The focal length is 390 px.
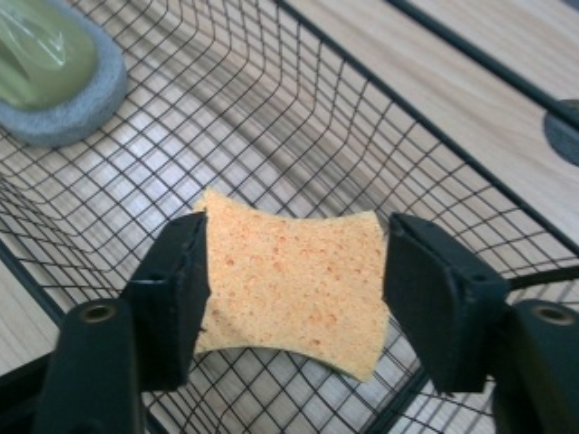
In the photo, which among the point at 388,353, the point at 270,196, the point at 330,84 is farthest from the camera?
the point at 330,84

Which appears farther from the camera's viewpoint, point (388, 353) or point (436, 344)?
point (388, 353)

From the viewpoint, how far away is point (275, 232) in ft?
0.602

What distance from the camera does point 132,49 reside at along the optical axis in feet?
0.791

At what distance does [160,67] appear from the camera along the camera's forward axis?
239 mm

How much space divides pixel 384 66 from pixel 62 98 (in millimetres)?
193

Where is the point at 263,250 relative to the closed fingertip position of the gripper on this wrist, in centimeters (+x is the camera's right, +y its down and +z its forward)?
(-1.4, 0.9, 6.8)

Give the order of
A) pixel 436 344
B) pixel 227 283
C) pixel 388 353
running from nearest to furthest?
pixel 436 344 → pixel 227 283 → pixel 388 353

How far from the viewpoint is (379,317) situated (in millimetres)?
176

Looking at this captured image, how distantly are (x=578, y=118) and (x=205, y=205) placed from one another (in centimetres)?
14.1

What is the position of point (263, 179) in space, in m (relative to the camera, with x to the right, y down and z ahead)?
(-0.015, -0.021, 0.222)

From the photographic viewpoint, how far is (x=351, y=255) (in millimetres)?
184

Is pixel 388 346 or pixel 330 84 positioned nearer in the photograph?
pixel 388 346

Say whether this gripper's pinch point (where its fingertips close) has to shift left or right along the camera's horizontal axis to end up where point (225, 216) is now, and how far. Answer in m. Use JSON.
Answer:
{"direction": "left", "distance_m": 0.032}

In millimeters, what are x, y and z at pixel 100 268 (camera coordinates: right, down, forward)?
(-98, 27, 198)

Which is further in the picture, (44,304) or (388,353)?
(388,353)

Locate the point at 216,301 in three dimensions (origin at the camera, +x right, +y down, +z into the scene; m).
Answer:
(-0.032, 0.037, 0.171)

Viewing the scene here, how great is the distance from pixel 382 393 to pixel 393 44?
21.2 cm

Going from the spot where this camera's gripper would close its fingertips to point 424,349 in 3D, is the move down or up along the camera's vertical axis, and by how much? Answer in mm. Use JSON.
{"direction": "down", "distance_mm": 21}

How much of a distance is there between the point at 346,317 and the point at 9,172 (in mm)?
196

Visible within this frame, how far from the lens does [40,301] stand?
0.379ft

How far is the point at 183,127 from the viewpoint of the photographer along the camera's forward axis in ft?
0.747

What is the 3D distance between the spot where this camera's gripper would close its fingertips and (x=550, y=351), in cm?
6.6

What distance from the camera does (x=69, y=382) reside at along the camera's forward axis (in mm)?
51

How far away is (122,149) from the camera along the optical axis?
22.0 cm

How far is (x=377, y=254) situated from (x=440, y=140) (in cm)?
5.8

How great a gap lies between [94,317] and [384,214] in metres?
0.180
